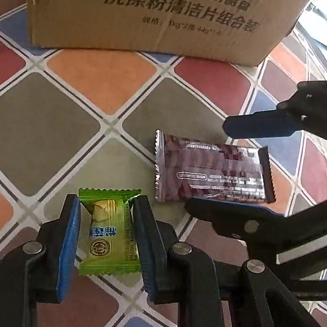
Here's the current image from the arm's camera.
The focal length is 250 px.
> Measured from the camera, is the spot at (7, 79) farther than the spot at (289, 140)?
no
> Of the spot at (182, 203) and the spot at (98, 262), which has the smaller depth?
the spot at (98, 262)
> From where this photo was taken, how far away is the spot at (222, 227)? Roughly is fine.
13 cm
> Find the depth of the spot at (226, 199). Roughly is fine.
16 cm
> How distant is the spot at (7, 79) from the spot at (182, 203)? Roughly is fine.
15 cm
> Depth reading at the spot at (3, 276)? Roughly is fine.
6 cm
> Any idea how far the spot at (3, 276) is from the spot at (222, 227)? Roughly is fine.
11 cm
